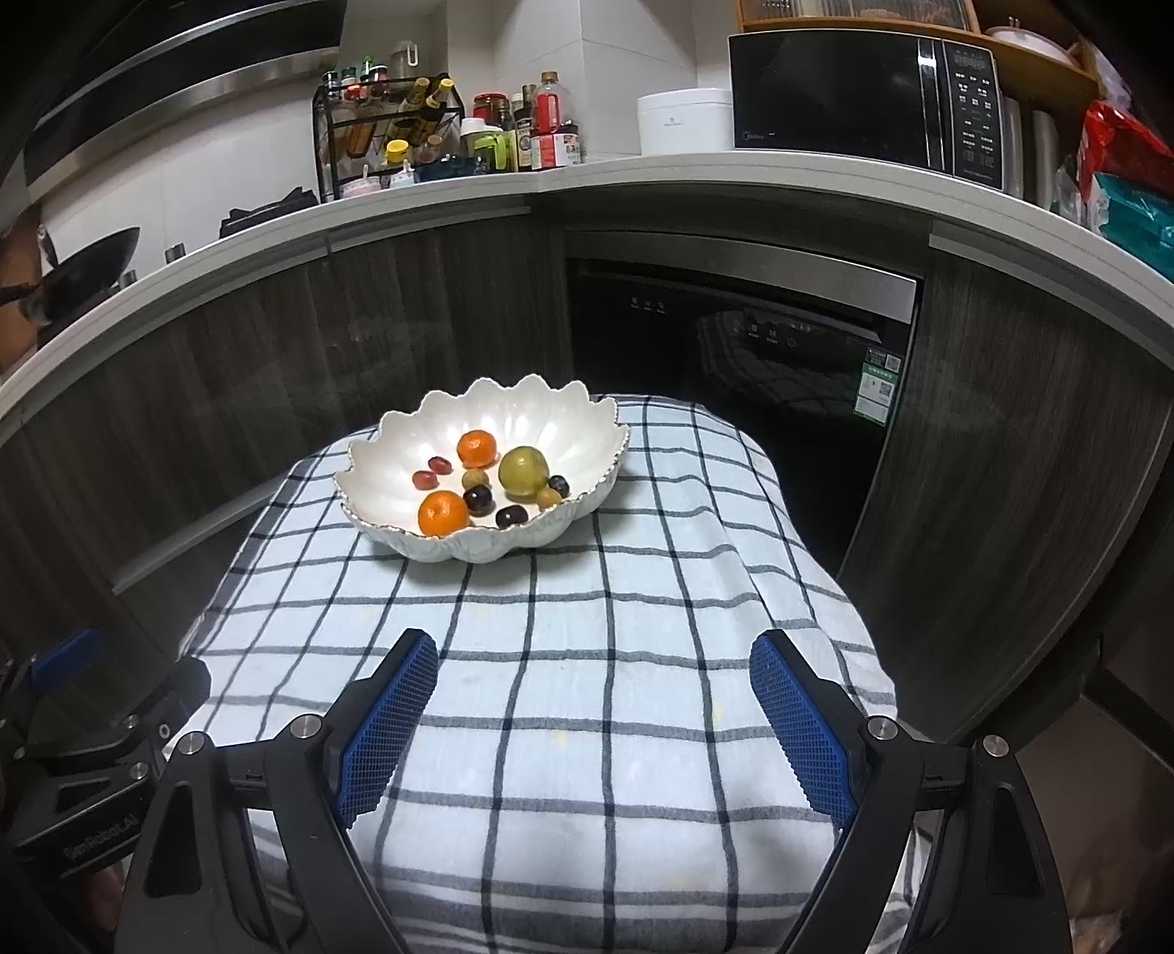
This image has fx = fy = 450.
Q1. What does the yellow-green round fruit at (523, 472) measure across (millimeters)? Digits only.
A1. 48

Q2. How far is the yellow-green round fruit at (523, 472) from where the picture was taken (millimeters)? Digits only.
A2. 408

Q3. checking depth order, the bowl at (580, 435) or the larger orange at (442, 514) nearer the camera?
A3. larger orange

